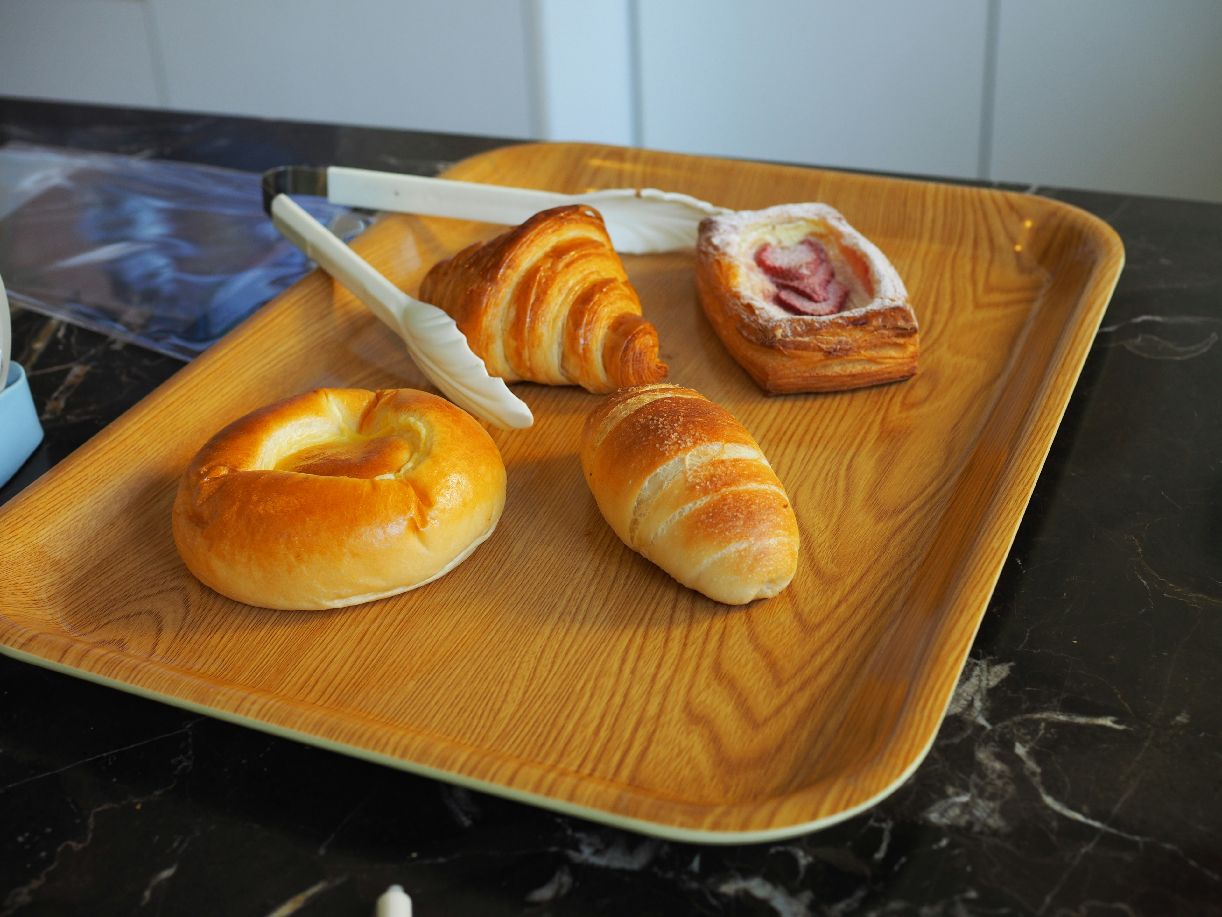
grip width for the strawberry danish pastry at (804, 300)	98 mm
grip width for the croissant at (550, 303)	71 mm
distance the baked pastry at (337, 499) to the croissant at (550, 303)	134 mm
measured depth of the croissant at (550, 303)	563 mm
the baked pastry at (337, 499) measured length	108 mm
